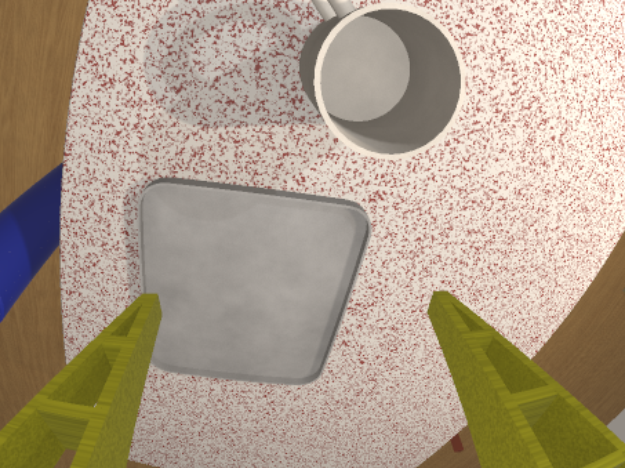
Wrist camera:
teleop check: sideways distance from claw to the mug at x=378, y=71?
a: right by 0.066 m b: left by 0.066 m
a
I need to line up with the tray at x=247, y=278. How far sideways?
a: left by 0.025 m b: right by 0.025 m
a
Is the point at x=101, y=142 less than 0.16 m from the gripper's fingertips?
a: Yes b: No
b
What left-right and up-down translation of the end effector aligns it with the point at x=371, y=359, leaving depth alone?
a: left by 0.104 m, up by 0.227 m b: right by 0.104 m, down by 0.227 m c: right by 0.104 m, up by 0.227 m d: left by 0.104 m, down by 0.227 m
b
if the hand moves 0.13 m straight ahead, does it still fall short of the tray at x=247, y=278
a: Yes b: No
a
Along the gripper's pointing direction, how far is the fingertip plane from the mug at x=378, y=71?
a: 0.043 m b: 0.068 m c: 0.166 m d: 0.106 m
c
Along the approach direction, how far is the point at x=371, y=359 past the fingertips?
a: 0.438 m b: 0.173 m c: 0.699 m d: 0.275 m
b
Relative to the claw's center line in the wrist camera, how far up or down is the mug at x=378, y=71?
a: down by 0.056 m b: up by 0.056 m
b
